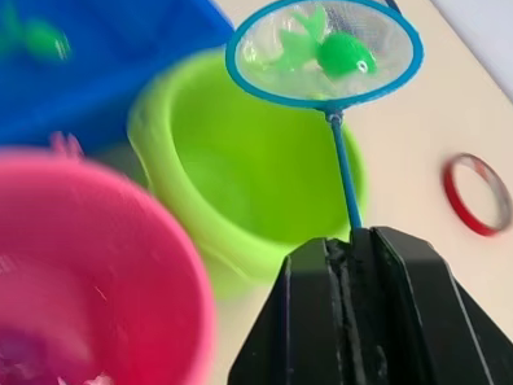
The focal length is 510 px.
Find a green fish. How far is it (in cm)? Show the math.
Pixel: (338, 53)
Opposite edges: (281, 31), (373, 54)
Size in the image = sqrt((373 - 281)^2 + (54 - 31)^2) = 95 px
Actual size ≈ 3.7 cm
Depth = focal length * actual size / size in the image = 510 * 3.7 / 95 = 19.9 cm
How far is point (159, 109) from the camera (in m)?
0.219
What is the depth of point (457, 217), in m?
0.457
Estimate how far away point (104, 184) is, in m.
0.180
